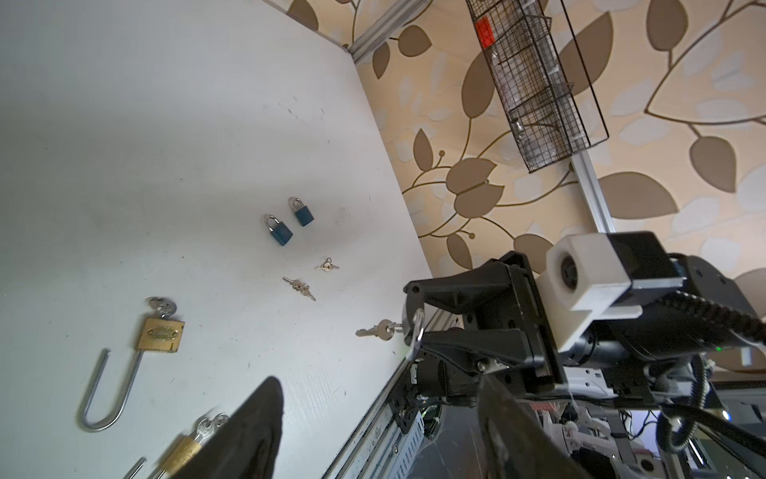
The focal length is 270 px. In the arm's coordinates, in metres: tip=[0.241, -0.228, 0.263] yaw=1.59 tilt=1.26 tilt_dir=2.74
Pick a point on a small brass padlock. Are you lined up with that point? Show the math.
Small brass padlock: at (163, 330)
Where the gripper would land if it went straight down: (139, 417)
Error right in the image ≈ -0.012 m, ignoring height (the point only appears right of the landing spot because of the viewpoint)
Error up in the image ≈ 0.061 m
Image right, in the arm's axes = (cos(yaw), sin(yaw)) = (cos(1.59), sin(1.59)) = (-0.019, 1.000)
Image up, in the arm's axes = (-sin(yaw), cos(yaw)) = (-1.000, -0.019)
Move = error right × image right + error up × image up = -0.012 × (-0.019, 1.000) + 0.061 × (-1.000, -0.019) = (-0.061, -0.013) m
Goal = tip + move = (0.241, -0.228) + (-0.061, -0.013) = (0.180, -0.241) m
Distance to move = √((-0.061)² + (-0.013)²) = 0.062 m
Lined up (within 0.02 m)? 0.062 ≥ 0.02, so no
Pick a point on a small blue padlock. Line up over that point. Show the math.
Small blue padlock: at (280, 232)
Where the gripper would land if it went straight down: (139, 417)
Error right in the image ≈ 0.073 m
Error up in the image ≈ 0.208 m
Image right, in the arm's axes = (cos(yaw), sin(yaw)) = (cos(1.59), sin(1.59)) = (-0.019, 1.000)
Image up, in the arm's axes = (-sin(yaw), cos(yaw)) = (-1.000, -0.019)
Move = error right × image right + error up × image up = 0.073 × (-0.019, 1.000) + 0.208 × (-1.000, -0.019) = (-0.209, 0.069) m
Goal = tip + move = (0.241, -0.228) + (-0.209, 0.069) = (0.032, -0.159) m
Distance to move = √((-0.209)² + 0.069²) = 0.220 m
Already lined up (within 0.02 m)? 0.220 ≥ 0.02, so no
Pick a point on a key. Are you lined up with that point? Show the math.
Key: at (325, 266)
Where the gripper would land if it went straight down: (139, 417)
Error right in the image ≈ 0.167 m
Error up in the image ≈ 0.199 m
Image right, in the arm's axes = (cos(yaw), sin(yaw)) = (cos(1.59), sin(1.59)) = (-0.019, 1.000)
Image up, in the arm's axes = (-sin(yaw), cos(yaw)) = (-1.000, -0.019)
Move = error right × image right + error up × image up = 0.167 × (-0.019, 1.000) + 0.199 × (-1.000, -0.019) = (-0.202, 0.163) m
Goal = tip + move = (0.241, -0.228) + (-0.202, 0.163) = (0.039, -0.065) m
Distance to move = √((-0.202)² + 0.163²) = 0.260 m
Lined up (within 0.02 m)? 0.260 ≥ 0.02, so no
